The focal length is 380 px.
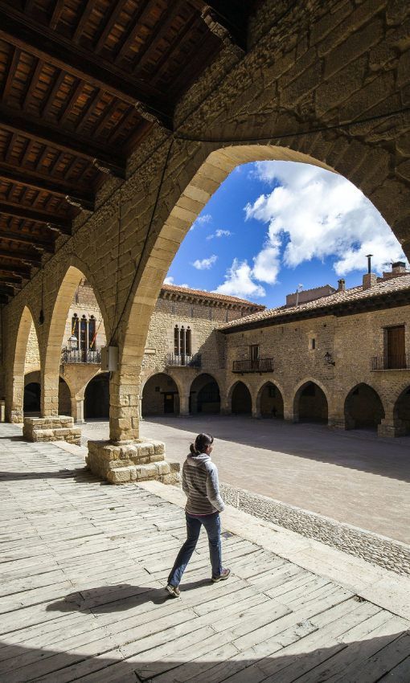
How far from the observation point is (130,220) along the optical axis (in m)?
5.89

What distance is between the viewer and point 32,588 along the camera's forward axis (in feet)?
9.02

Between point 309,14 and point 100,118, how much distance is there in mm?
3196

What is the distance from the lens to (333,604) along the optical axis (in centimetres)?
250

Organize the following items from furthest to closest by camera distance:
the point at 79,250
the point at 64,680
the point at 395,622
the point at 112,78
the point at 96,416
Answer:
the point at 96,416 > the point at 79,250 > the point at 112,78 > the point at 395,622 > the point at 64,680

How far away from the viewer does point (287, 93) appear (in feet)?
10.3

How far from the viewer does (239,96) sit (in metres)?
3.74

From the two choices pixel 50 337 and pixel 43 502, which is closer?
pixel 43 502

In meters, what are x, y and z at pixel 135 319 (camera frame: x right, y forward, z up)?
(-1.05, 5.77, 0.33)

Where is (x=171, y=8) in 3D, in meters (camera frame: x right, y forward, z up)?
(-0.31, 3.58, 3.12)

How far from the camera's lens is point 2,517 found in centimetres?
413

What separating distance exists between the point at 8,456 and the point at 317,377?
15.1 m

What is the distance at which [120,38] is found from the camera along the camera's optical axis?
3.95 meters

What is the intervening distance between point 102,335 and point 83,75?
18.7 m

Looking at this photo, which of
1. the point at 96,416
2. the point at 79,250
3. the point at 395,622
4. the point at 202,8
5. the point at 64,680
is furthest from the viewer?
the point at 96,416

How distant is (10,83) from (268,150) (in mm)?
3268

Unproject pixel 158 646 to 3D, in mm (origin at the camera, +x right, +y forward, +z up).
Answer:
(-259, 2141, -1708)

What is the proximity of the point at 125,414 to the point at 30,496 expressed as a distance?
5.45ft

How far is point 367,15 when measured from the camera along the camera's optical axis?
2.55 meters

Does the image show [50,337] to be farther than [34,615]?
Yes

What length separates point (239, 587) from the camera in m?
2.73

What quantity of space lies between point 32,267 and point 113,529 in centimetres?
979

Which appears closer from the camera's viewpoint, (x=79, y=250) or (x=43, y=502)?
(x=43, y=502)
